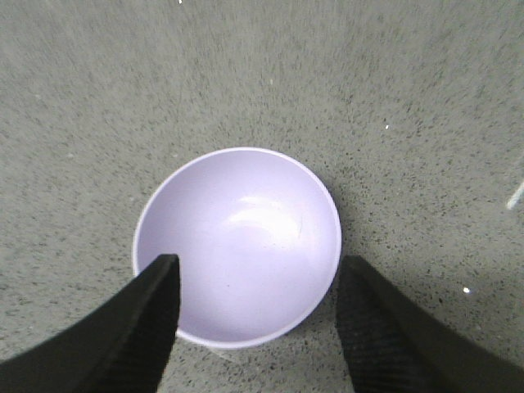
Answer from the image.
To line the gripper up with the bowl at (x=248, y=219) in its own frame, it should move 0.8 centimetres left and 6.8 centimetres down.
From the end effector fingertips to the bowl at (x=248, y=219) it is 19.5 centimetres.
